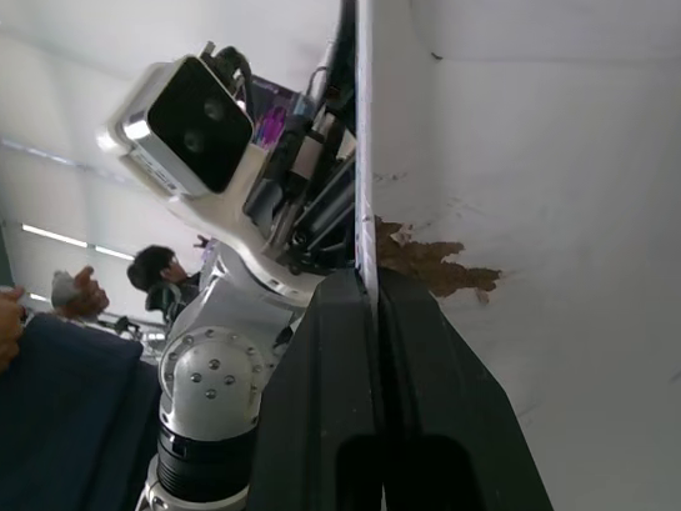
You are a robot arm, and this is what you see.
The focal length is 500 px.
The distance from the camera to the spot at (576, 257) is 4.7 inches.
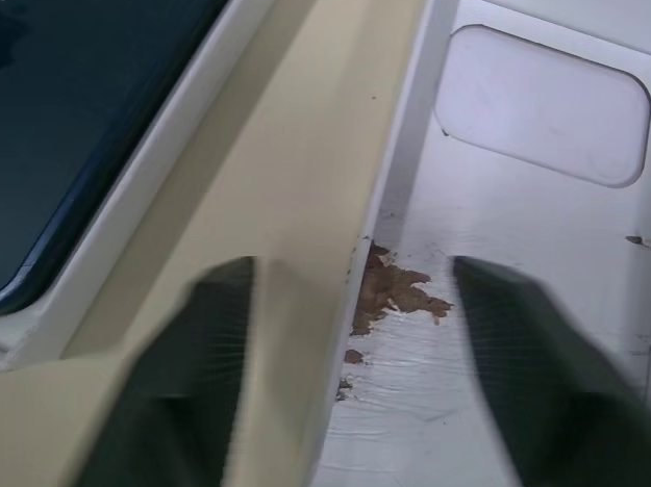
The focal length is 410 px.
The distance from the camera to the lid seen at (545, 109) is 5.7 inches.
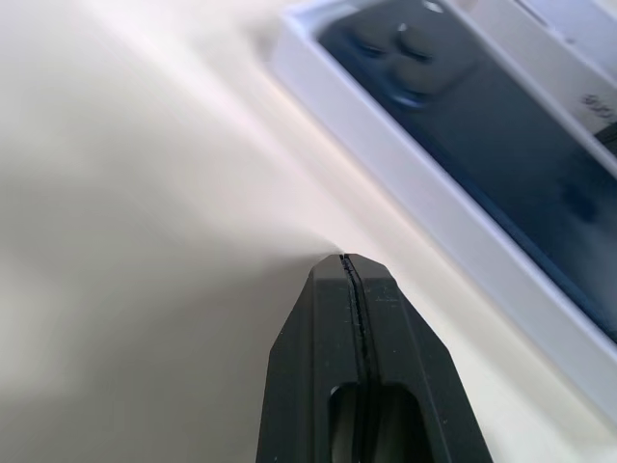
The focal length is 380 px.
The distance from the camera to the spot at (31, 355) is 2.9 inches.
